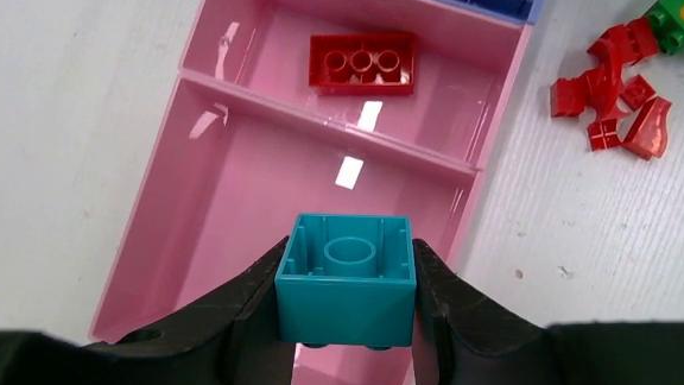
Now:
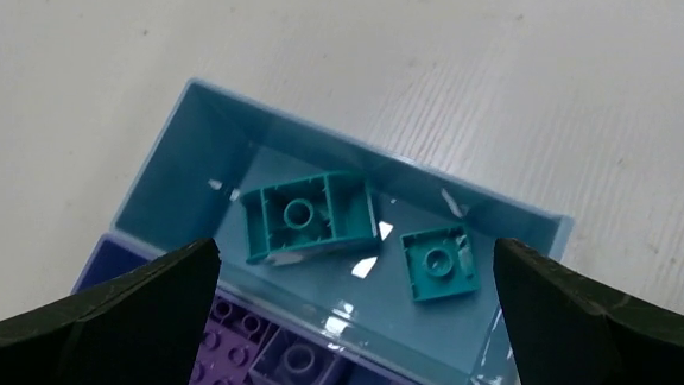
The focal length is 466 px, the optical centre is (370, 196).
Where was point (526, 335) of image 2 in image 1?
on the gripper
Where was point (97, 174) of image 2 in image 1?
out of view
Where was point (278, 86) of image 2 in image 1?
out of view
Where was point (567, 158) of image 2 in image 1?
out of view
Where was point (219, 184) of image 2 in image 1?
out of view
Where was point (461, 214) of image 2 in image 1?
out of view
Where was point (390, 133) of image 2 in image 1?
out of view
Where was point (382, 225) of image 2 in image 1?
out of view
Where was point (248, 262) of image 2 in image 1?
out of view
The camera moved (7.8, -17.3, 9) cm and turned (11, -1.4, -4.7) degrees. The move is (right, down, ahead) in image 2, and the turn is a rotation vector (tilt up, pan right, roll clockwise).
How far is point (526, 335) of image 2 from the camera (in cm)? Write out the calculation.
In image 1: it moves with the camera, so can't triangulate
Estimated depth: about 12.0 cm
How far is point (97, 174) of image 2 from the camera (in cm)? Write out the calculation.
In image 1: out of view, so can't triangulate
Estimated depth: about 27.7 cm
